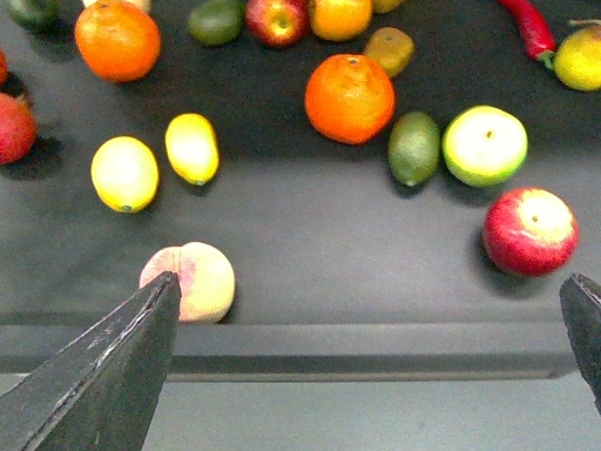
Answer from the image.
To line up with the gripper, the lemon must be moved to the right in this image.
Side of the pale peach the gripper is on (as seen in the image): right
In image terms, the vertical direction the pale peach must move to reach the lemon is up.
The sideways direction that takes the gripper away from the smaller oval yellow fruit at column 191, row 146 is right.
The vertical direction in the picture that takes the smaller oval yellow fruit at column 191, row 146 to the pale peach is down.
